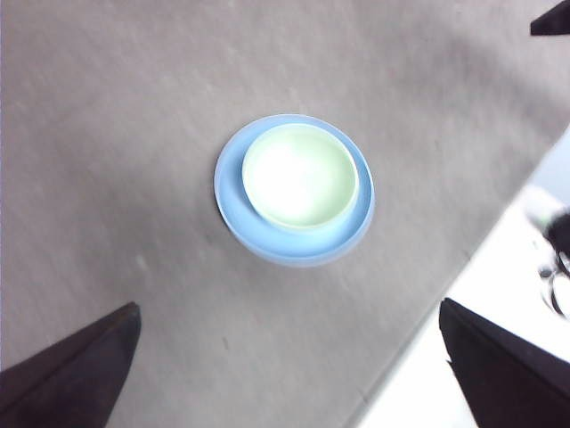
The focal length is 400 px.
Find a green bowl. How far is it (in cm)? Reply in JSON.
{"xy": [299, 174], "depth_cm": 53.6}
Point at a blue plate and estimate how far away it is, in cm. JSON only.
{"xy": [315, 247], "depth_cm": 49.9}
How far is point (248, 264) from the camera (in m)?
0.49
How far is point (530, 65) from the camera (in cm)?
66.2
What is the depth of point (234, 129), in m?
0.56
